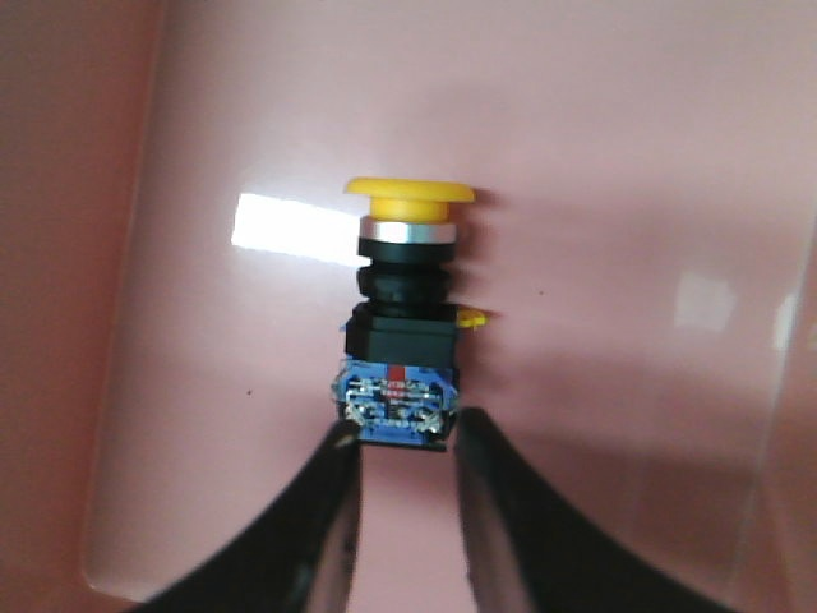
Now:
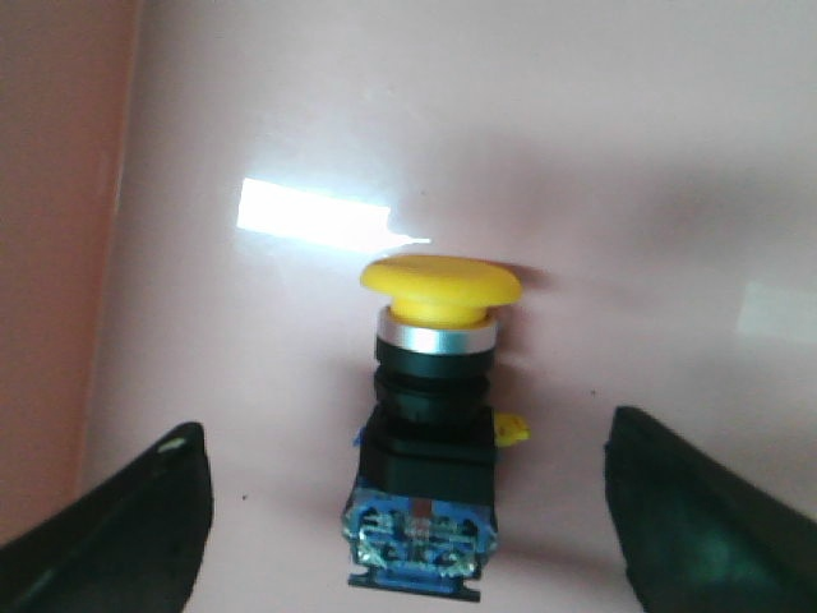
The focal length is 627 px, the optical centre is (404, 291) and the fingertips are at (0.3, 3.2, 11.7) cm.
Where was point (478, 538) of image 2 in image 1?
[443, 397]
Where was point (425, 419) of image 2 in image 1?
[398, 299]
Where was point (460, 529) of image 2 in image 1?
[428, 390]
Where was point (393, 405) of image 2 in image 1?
[372, 289]
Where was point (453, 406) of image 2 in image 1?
[421, 288]
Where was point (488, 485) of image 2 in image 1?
[450, 353]
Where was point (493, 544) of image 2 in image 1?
[455, 402]
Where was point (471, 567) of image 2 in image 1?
[438, 423]
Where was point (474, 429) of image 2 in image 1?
[439, 310]
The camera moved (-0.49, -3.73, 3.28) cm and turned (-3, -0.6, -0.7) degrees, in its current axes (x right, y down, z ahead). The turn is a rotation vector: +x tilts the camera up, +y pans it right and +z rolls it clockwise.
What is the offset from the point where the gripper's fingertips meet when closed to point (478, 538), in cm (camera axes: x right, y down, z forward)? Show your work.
In image 1: (443, 397)
Lens distortion: small
Corrected for the turn = (443, 397) rotated by (3, 0.6, 0.7) degrees = (448, 364)
Disparity in y = 364 - 538 = -174 px
Pixels from centre = 364 - 291 = 73 px
Depth = (focal length * move down - pixels from centre * move ahead) / disparity = (627 * (-3.73) - 73 * 3.28) / (-174) = (-2338.71 - 239.44) / (-174) = -2578.15 / (-174) = 14.8 cm
Right of the camera = (x - centre x) * depth / focal length = (478 - 404) * 14.8 / 627 = 1.7 cm
Down from the camera = (y - centre y) * depth / focal length = (538 - 291) * 14.8 / 627 = 5.8 cm
From the fingertips = (right, down, depth) - fingertips = (1.7, 5.8, 14.8) - (0.3, 3.2, 11.7) = (1.4, 2.6, 3.1) cm
Would the fingertips close on that exact spot? no
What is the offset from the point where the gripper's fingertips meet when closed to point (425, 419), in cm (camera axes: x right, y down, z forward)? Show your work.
In image 1: (398, 299)
Lens distortion: small
Corrected for the turn = (398, 299) rotated by (3, 0.6, 0.7) degrees = (405, 266)
Disparity in y = 266 - 419 = -153 px
Pixels from centre = 266 - 291 = -25 px
Depth = (focal length * move down - pixels from centre * move ahead) / disparity = (627 * (-3.73) - (-25) * 3.28) / (-153) = (-2338.71 - (-82)) / (-153) = -2256.71 / (-153) = 14.7 cm
Right of the camera = (x - centre x) * depth / focal length = (425 - 404) * 14.7 / 627 = 0.5 cm
Down from the camera = (y - centre y) * depth / focal length = (419 - 291) * 14.7 / 627 = 3.0 cm
From the fingertips = (right, down, depth) - fingertips = (0.5, 3.0, 14.7) - (0.3, 3.2, 11.7) = (0.2, -0.2, 3.0) cm
Would the fingertips close on that exact spot? no
